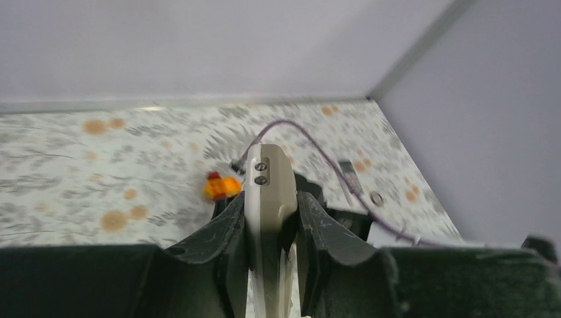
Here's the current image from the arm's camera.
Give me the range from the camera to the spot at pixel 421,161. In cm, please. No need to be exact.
93 centimetres
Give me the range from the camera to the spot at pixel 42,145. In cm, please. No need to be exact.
51 centimetres
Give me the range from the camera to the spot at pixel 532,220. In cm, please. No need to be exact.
71 centimetres
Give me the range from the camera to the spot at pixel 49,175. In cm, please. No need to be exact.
49 centimetres
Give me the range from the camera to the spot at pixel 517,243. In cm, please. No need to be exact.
74 centimetres
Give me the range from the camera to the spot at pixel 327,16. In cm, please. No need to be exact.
65 centimetres
